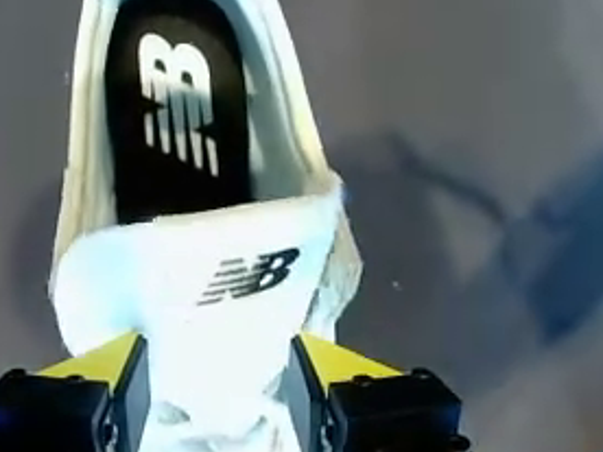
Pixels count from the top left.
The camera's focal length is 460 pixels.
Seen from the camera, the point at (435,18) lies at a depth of 234mm.
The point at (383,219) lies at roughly 239mm from the camera.
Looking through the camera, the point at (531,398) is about 277mm away.
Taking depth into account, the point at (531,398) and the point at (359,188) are 198mm apart.
